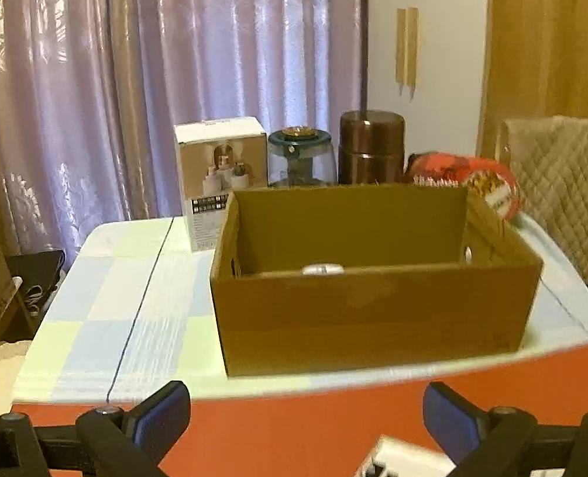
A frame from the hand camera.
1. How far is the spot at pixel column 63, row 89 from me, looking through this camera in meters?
1.36 m
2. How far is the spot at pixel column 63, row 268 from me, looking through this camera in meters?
1.65 m
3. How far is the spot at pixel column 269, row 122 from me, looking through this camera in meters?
1.53 m
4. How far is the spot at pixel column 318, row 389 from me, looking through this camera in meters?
0.43 m
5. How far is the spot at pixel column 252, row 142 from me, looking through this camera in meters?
0.63 m
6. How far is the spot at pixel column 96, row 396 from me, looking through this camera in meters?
0.41 m
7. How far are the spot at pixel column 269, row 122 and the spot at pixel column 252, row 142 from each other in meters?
0.94 m
